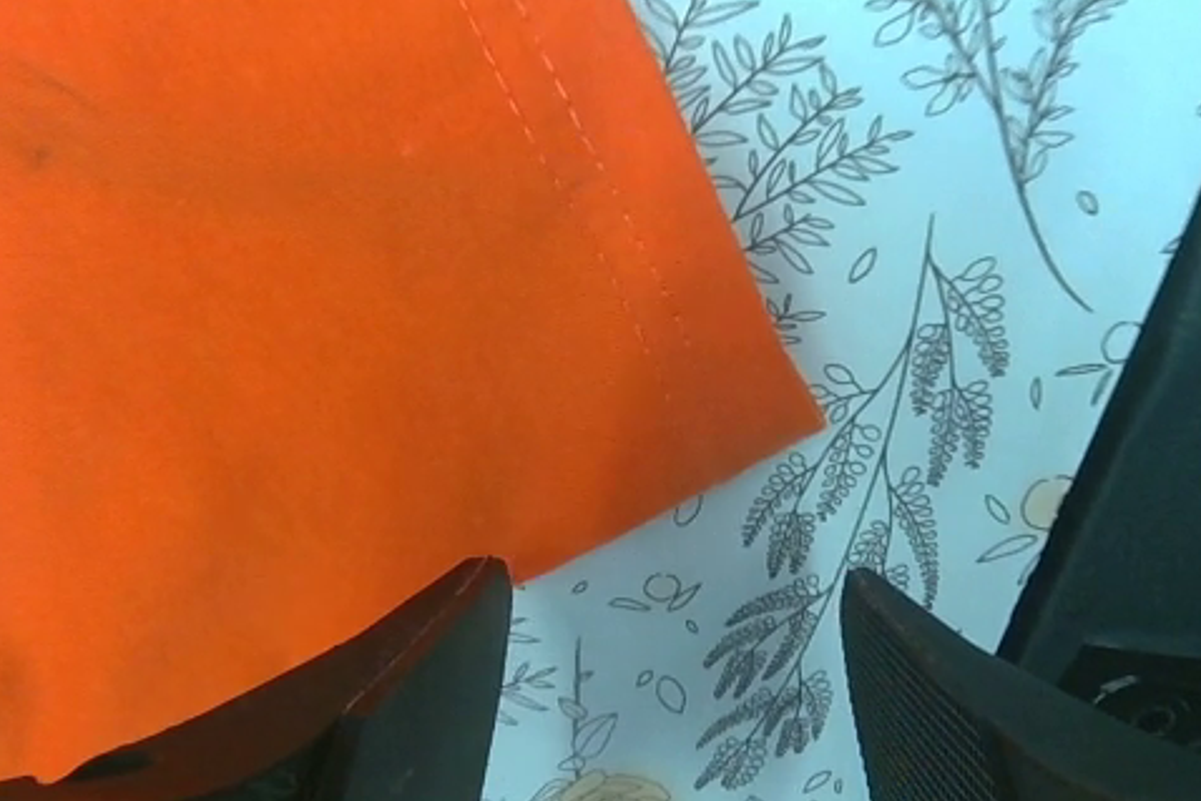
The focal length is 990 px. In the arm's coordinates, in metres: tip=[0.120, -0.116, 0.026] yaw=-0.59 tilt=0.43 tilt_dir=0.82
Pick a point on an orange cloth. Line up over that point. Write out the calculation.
Orange cloth: at (320, 267)
Spot straight below the gripper: (661, 529)
Offset right in the picture: about -0.048 m
Offset up in the picture: about 0.046 m
Picture right, in the arm's axes = (cos(yaw), sin(yaw)) = (cos(-0.59), sin(-0.59)) = (0.831, -0.556)
Picture up, in the arm's axes = (-sin(yaw), cos(yaw)) = (0.556, 0.831)
Move = offset right * picture right + offset up * picture up = -0.048 * (0.831, -0.556) + 0.046 * (0.556, 0.831) = (-0.014, 0.065) m
Target = tip + move = (0.120, -0.116) + (-0.014, 0.065) = (0.106, -0.051) m
Length of the move = sqrt((-0.014)^2 + 0.065^2) = 0.066 m
Lined up before moving (within 0.02 m)? 0.066 >= 0.02, so no
